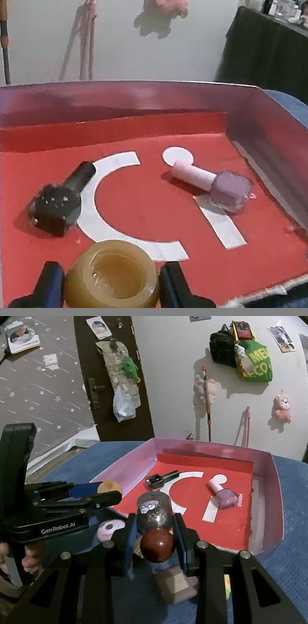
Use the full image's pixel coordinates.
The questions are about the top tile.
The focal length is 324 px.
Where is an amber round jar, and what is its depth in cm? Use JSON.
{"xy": [113, 286], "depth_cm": 11.2}
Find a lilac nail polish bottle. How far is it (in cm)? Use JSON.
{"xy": [217, 184], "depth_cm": 27.5}
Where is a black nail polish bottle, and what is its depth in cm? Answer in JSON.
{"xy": [60, 200], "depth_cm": 24.5}
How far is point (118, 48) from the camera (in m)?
1.428
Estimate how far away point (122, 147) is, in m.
0.333
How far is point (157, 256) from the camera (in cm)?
23.3
